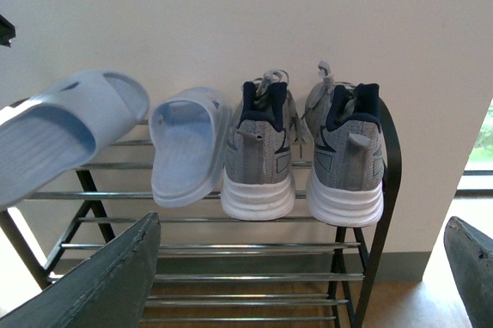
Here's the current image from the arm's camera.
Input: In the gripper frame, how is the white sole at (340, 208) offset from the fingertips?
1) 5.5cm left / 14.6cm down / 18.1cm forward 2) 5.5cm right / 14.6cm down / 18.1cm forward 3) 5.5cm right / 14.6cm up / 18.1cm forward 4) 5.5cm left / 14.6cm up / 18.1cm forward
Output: 2)
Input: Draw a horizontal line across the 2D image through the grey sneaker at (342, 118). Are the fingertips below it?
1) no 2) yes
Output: 2)
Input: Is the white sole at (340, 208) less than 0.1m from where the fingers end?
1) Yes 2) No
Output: 2)
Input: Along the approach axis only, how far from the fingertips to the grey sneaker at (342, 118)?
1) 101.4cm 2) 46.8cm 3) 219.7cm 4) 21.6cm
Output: 4)
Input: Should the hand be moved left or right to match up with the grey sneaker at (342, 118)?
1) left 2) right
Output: 2)
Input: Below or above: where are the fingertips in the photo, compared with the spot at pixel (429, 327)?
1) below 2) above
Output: 2)
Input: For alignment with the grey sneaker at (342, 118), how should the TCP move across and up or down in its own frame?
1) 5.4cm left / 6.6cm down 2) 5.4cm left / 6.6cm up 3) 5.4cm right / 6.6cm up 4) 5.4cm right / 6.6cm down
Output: 4)
